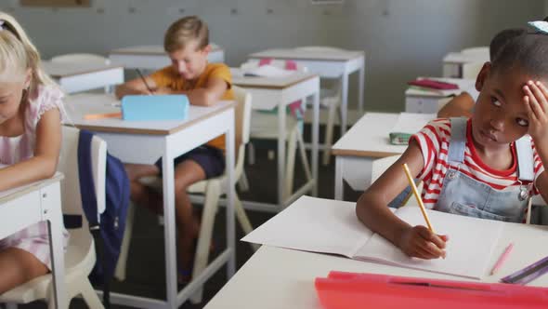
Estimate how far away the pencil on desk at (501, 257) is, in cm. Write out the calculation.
Opposite edges: (512, 243), (490, 275)
Physical span ≈ 5.8 cm
Span in pixels = √((512 − 490)² + (275 − 243)²) = 39 px
Focal length ≈ 630 px
Distance = focal length × physical span ÷ span in pixels = 630 × 5.8 ÷ 39 = 93.7 cm
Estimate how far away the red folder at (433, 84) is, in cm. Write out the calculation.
Opposite edges: (411, 80), (458, 88)
Physical span ≈ 22.3 cm
Span in pixels = √((458 − 411)² + (88 − 80)²) = 48 px
Distance = focal length × physical span ÷ span in pixels = 630 × 22.3 ÷ 48 = 292.7 cm
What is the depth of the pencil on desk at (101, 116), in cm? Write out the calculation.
Opposite edges: (84, 116), (121, 115)
Physical span ≈ 13.2 cm
Span in pixels = √((121 − 84)² + (116 − 115)²) = 37 px
Distance = focal length × physical span ÷ span in pixels = 630 × 13.2 ÷ 37 = 224.8 cm
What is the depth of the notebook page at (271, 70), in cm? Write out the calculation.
Opposite edges: (242, 71), (295, 71)
Physical span ≈ 29.0 cm
Span in pixels = 295 − 242 = 53 px
Distance = focal length × physical span ÷ span in pixels = 630 × 29.0 ÷ 53 = 344.7 cm
